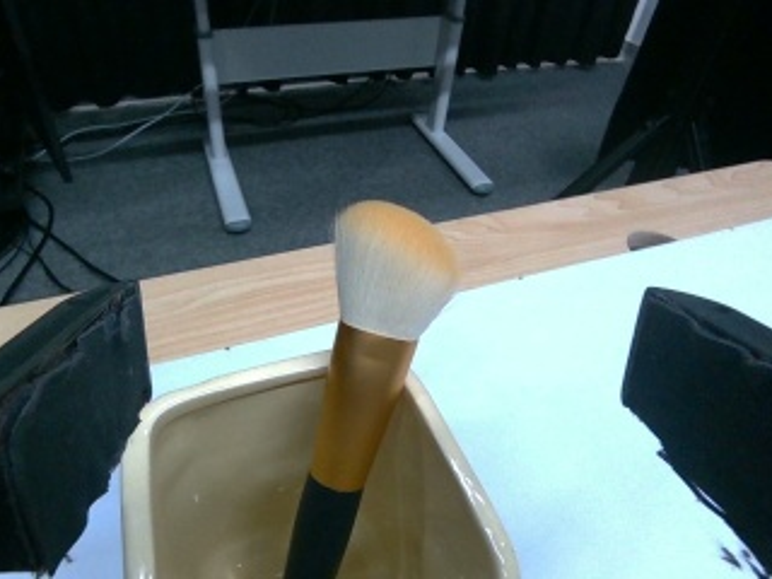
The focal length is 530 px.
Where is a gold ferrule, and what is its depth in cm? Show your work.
Pixel: (370, 358)
Edge pixels: (340, 488), (377, 335)
Size in pixels = sqrt((377 - 340)^2 + (488 - 335)^2) = 157 px
Actual size ≈ 4.4 cm
Depth = focal length * actual size / size in pixels = 530 * 4.4 / 157 = 14.9 cm
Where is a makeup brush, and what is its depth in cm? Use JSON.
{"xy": [392, 249], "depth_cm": 12.8}
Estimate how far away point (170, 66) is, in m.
1.891
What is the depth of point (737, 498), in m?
0.072
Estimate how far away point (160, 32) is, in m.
1.804
